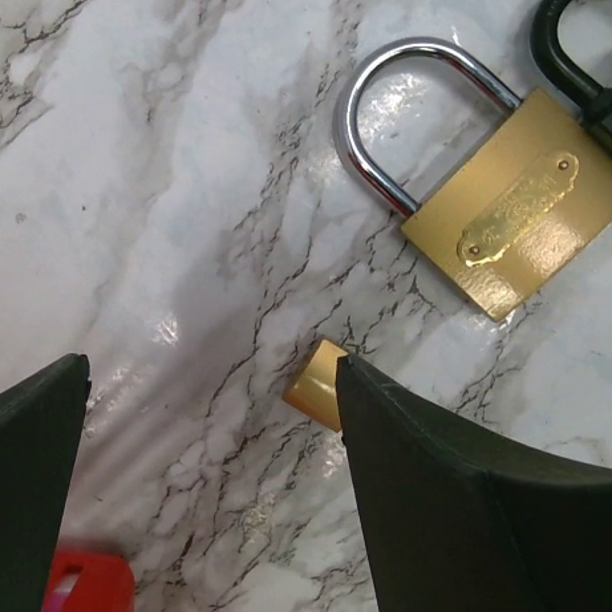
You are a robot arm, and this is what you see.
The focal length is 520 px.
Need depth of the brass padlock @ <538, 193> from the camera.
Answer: The brass padlock @ <538, 193> sits about 17.7 centimetres away.
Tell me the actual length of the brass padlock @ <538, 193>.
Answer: close to 9.9 centimetres
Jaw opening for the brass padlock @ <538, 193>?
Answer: 6.4 centimetres, roughly.
